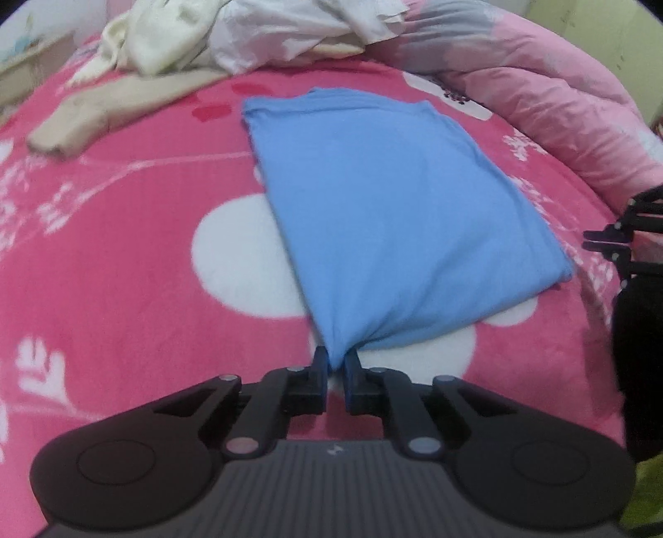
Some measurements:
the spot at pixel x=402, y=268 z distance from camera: 0.19 meters
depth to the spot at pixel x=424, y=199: 0.23 meters
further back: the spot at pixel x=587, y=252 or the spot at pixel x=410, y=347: the spot at pixel x=587, y=252
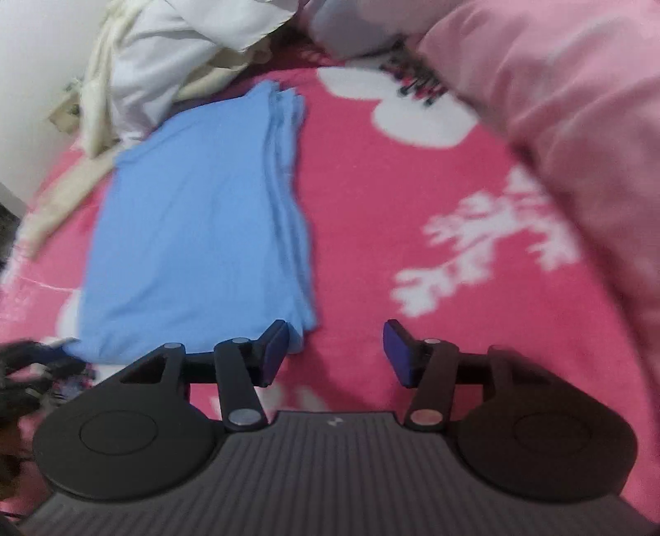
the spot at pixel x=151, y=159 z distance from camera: 0.28 meters
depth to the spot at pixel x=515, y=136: 0.17 meters
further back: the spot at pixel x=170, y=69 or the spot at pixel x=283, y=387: the spot at pixel x=170, y=69
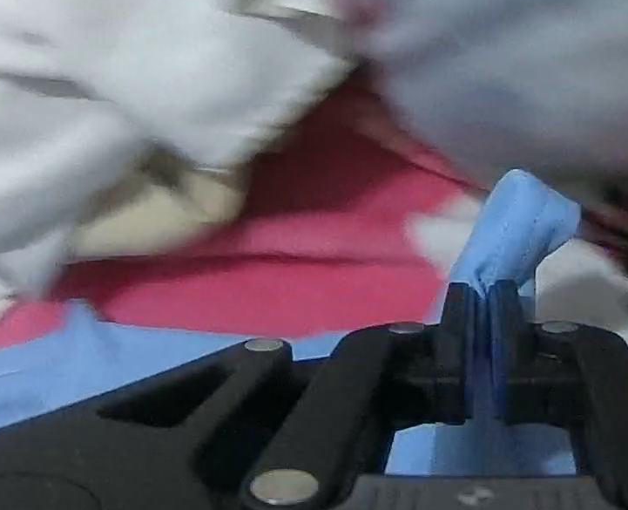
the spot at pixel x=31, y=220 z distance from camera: 0.28 meters
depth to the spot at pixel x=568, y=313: 0.19 meters
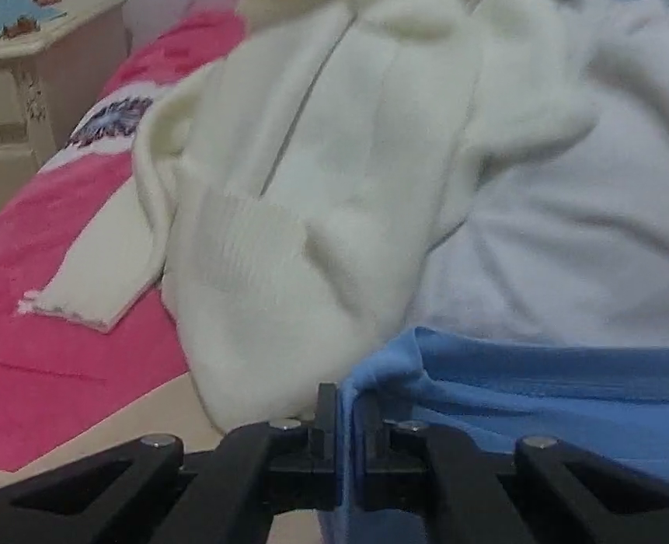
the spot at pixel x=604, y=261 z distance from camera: 0.25 meters
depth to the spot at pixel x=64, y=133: 0.89 meters
